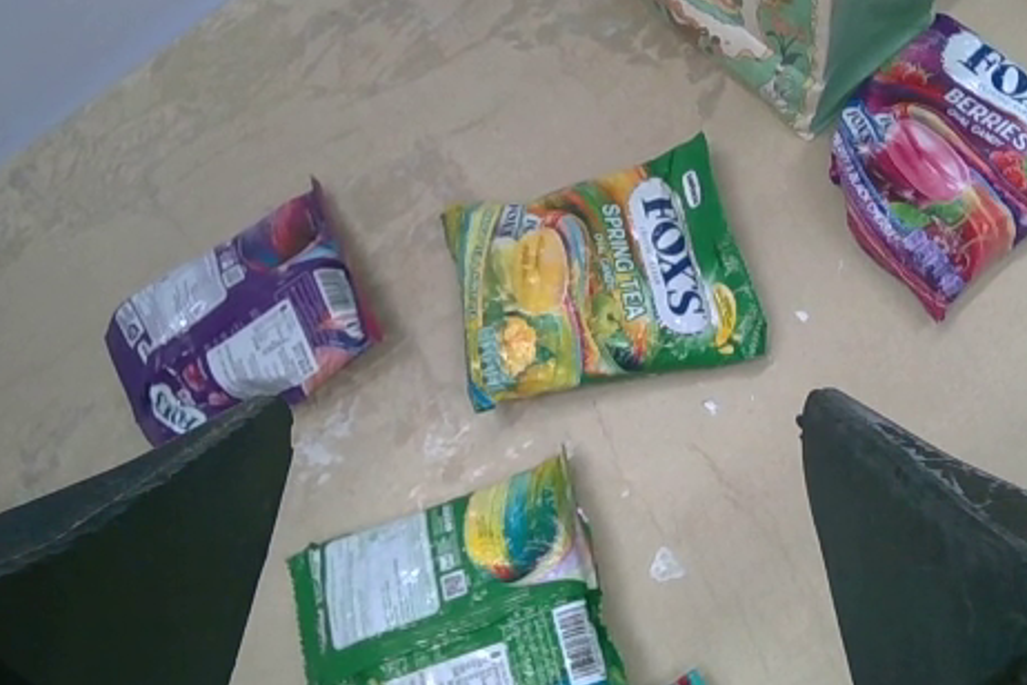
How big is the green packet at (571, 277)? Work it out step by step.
Real size: about 15.5 cm
Opposite edges: (462, 299), (737, 244)
Size in pixels = sqrt((737 - 462)^2 + (299 - 244)^2) = 280 px
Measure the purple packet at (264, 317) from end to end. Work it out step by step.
Real size: about 15.0 cm
Opposite edges: (131, 401), (346, 266)
Size in pixels = sqrt((346 - 131)^2 + (401 - 266)^2) = 254 px
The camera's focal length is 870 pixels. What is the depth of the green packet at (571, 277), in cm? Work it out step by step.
Distance = focal length * real size / size in pixels = 870 * 15.5 / 280 = 48.2 cm
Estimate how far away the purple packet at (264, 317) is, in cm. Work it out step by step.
Distance = focal length * real size / size in pixels = 870 * 15.0 / 254 = 51.4 cm
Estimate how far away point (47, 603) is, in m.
0.081
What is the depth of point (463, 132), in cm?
56.5
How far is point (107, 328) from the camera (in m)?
0.538
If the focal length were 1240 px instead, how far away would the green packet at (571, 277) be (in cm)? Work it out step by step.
Distance = focal length * real size / size in pixels = 1240 * 15.5 / 280 = 68.6 cm
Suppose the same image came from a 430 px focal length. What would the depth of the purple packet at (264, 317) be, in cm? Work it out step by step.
Distance = focal length * real size / size in pixels = 430 * 15.0 / 254 = 25.4 cm
